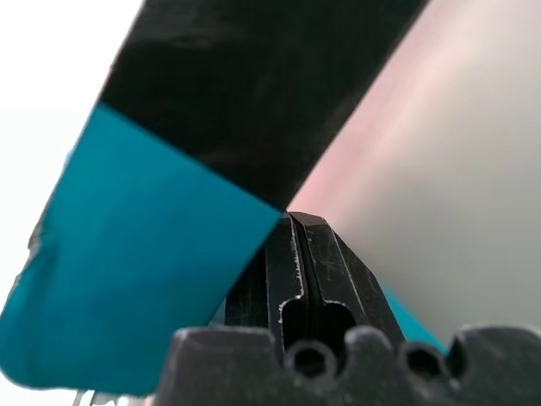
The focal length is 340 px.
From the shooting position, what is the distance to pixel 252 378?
44 millimetres

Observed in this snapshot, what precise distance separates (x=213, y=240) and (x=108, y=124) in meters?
0.03

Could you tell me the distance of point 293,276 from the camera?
0.06 meters

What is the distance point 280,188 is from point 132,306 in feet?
0.11

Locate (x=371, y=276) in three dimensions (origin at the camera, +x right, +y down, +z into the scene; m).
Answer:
(0.020, 0.014, 0.067)

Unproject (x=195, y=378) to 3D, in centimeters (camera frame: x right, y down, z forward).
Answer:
(-0.9, 2.2, 4.3)

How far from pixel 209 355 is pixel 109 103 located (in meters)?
0.04

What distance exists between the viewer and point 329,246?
0.07 metres

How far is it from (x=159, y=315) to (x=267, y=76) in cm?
4.6

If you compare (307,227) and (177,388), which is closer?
(177,388)

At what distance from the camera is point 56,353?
0.06 meters

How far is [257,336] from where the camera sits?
0.05 m

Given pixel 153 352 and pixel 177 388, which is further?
pixel 153 352

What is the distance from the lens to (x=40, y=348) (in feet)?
0.20

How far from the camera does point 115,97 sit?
5.7 centimetres

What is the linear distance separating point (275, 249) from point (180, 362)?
2.9 cm

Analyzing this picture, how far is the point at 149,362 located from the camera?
0.06 m

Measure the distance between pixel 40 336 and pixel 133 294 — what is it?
0.061 ft

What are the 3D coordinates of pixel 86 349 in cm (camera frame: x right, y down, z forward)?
(-3.3, 2.7, 6.1)

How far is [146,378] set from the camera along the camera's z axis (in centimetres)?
6.4
